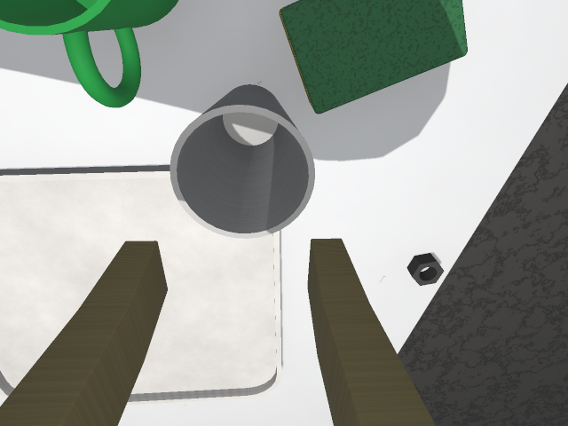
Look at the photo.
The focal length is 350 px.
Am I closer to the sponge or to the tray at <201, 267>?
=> sponge
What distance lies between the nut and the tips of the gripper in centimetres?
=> 26.8
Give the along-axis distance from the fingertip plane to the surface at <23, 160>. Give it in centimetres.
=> 16.5
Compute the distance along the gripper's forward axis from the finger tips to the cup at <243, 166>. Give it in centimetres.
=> 12.7
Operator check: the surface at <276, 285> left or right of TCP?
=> right
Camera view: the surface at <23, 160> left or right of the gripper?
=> left
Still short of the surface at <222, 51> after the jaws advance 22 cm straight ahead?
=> no
